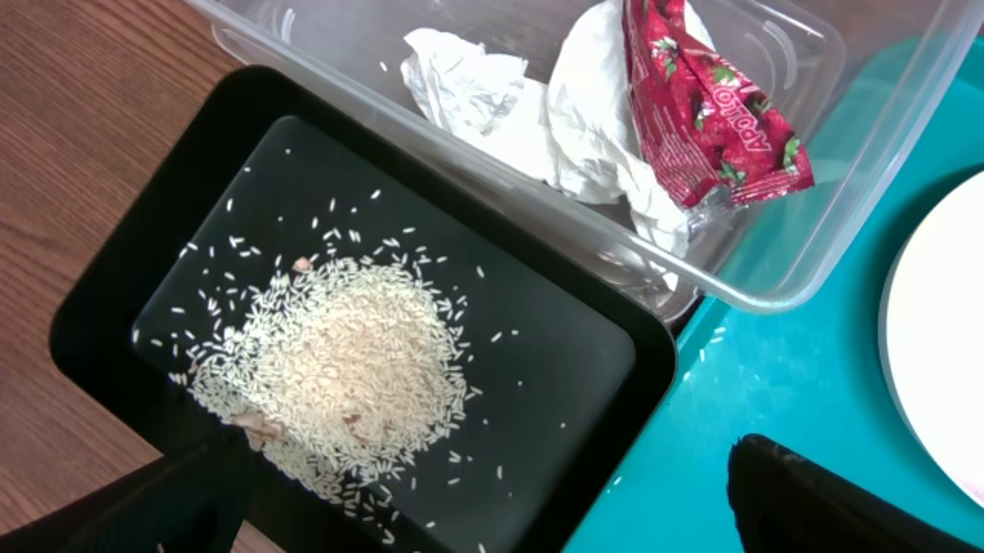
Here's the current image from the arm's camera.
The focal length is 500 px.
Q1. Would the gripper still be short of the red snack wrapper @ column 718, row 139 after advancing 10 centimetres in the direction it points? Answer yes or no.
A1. yes

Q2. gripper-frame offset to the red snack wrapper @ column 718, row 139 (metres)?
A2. It's 0.095 metres right, 0.033 metres up and 0.143 metres forward in the gripper's frame.

